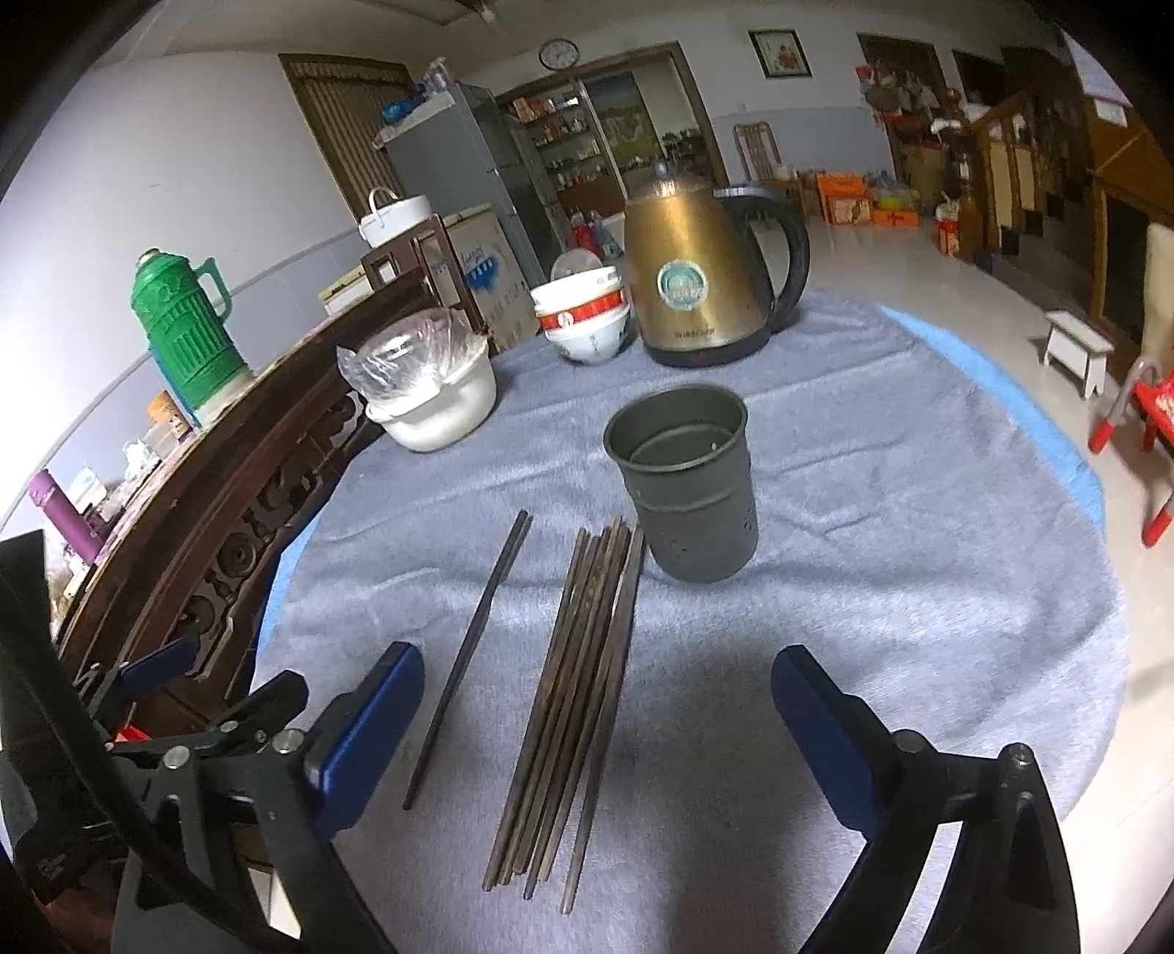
<question>whats closer to the camera the brass-coloured kettle at (698, 272) or the white pot at (441, 412)</question>
<answer>the brass-coloured kettle</answer>
<question>The dark grey metal holder at (687, 500) length?</question>
<answer>approx. 11.9 centimetres</answer>
<question>I'm wondering whether the dark grey metal holder at (687, 500) is less wide than 16 centimetres.</question>
<answer>yes</answer>
<question>how far the brass-coloured kettle at (698, 272) from the white pot at (441, 412)</question>
<answer>approx. 32.0 centimetres</answer>
